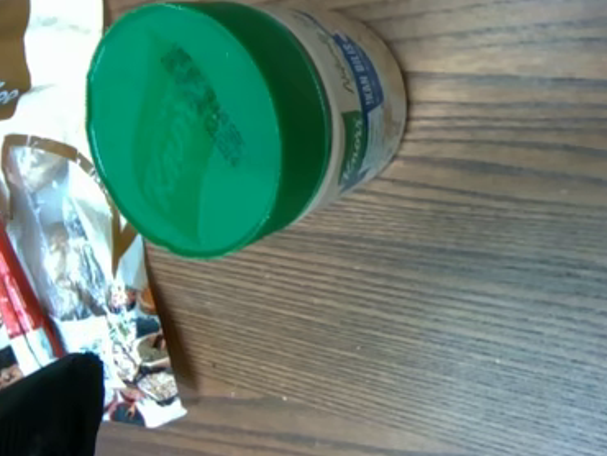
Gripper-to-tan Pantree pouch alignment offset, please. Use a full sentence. The lateral and vertical move bringing the gripper in line with the tan Pantree pouch is 0.173 m left and 0.021 m up.
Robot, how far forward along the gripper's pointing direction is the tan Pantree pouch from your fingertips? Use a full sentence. Along the gripper's pointing direction, the tan Pantree pouch lies ahead of the fingertips by 0.186 m.
